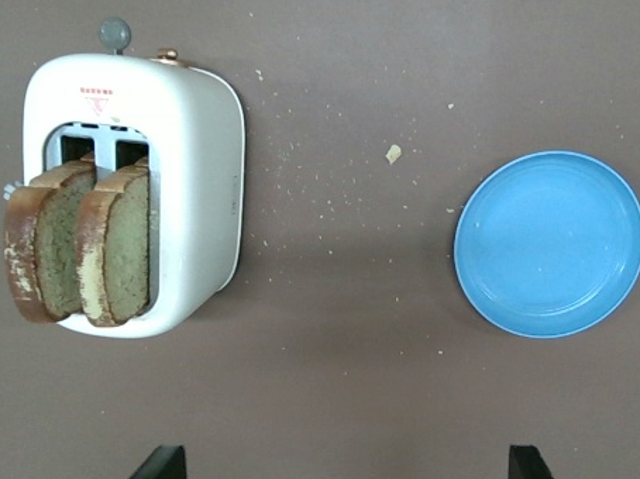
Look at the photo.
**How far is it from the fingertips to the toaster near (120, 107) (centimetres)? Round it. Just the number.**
34

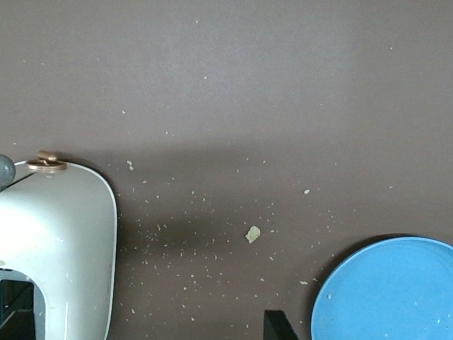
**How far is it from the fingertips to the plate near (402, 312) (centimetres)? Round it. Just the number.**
40

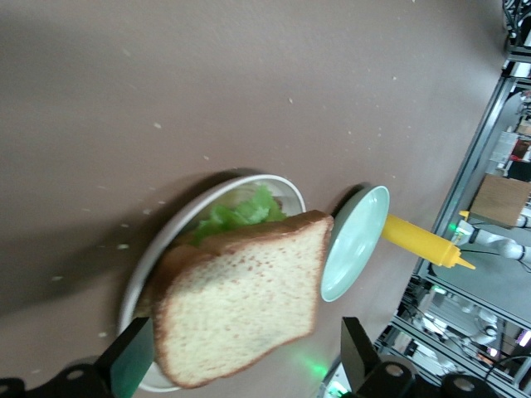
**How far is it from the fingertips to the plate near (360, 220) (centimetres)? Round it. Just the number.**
41

